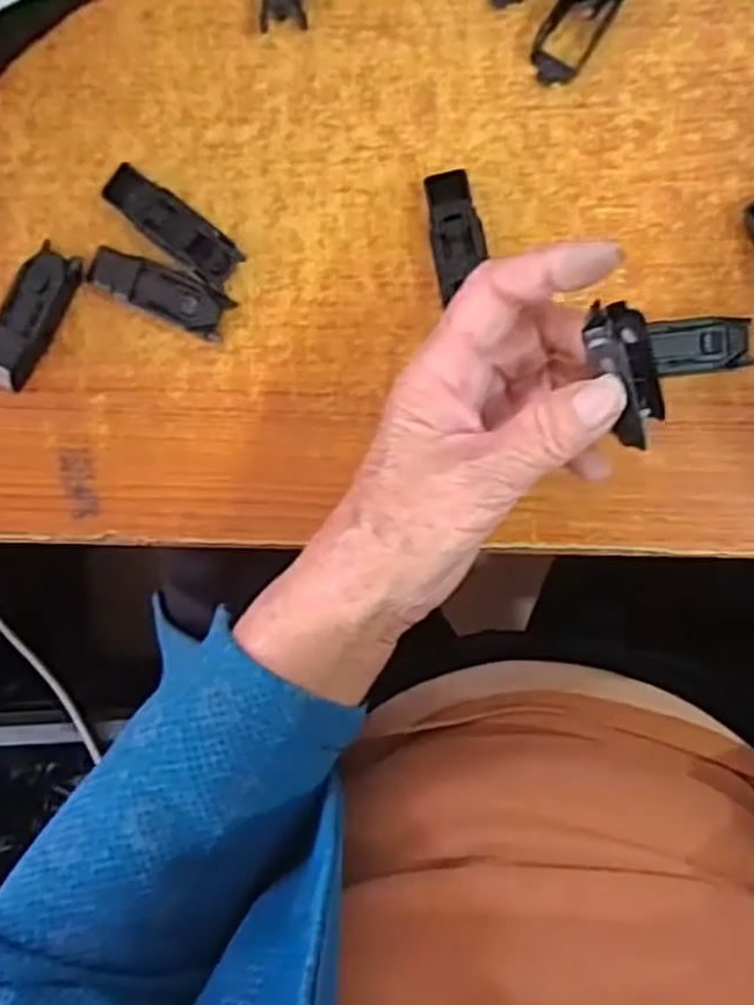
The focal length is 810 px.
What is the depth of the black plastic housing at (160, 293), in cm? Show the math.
Edges: (92, 258), (222, 319)
Physical span ≈ 6.3 cm
Apparent span = √((222 - 92)² + (319 - 258)²) = 144 px
Distance = focal length × physical span / apparent span = 810 × 6.3 / 144 = 35.4 cm
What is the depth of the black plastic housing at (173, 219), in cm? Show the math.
Edges: (110, 175), (233, 272)
Physical span ≈ 6.9 cm
Apparent span = √((233 - 110)² + (272 - 175)²) = 157 px
Distance = focal length × physical span / apparent span = 810 × 6.9 / 157 = 35.6 cm
